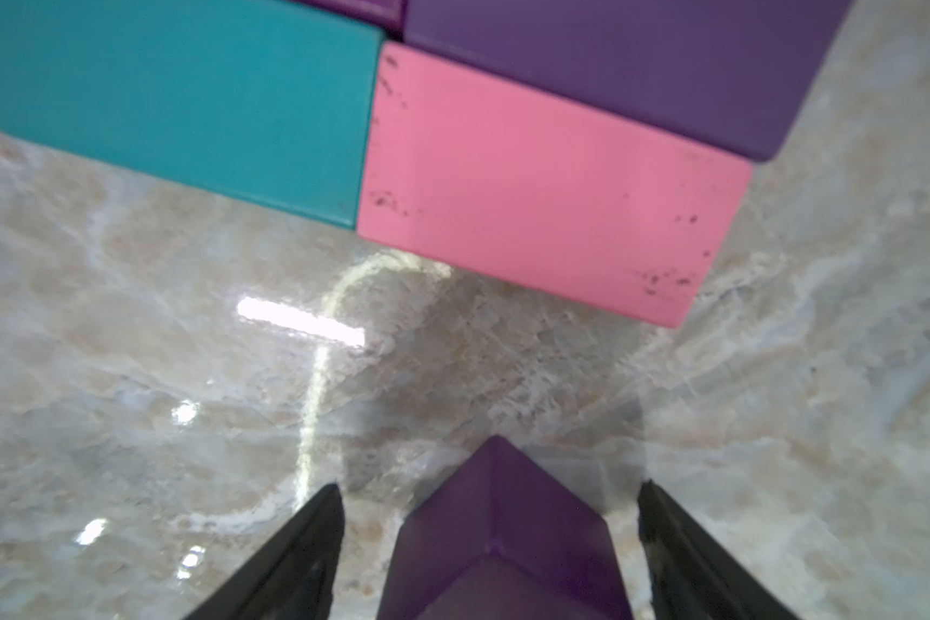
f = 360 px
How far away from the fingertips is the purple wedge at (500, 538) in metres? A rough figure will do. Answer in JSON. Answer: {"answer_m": 0.03}
